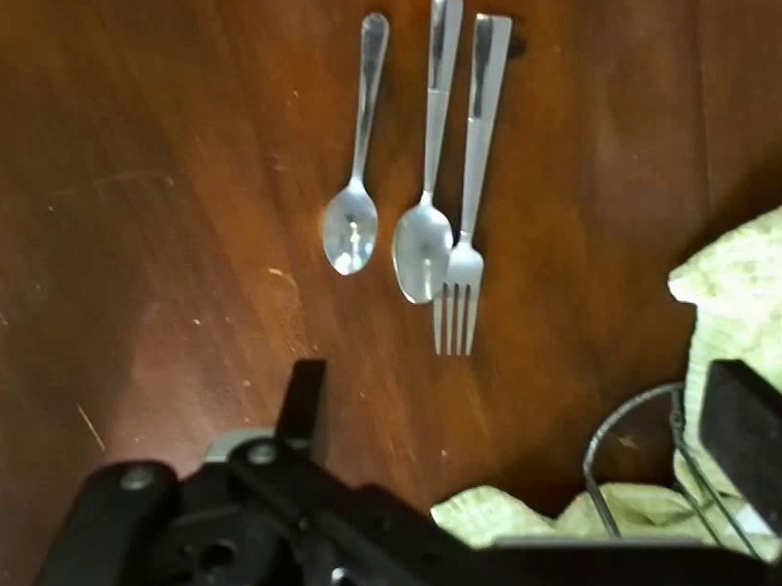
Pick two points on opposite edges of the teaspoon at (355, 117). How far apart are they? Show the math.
Real size ≈ 13.8 cm
Endpoints: (346, 275), (361, 24)
Size in pixels = √((361 − 346)² + (275 − 24)²) = 251 px
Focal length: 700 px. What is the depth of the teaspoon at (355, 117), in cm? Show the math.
Distance from the camera = focal length × real size / size in pixels = 700 × 13.8 / 251 = 38.5 cm
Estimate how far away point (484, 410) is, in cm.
46.2
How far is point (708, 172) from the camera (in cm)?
40.2
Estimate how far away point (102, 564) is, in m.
0.089
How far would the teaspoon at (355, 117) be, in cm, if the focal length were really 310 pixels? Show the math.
Distance from the camera = focal length × real size / size in pixels = 310 × 13.8 / 251 = 17.0 cm
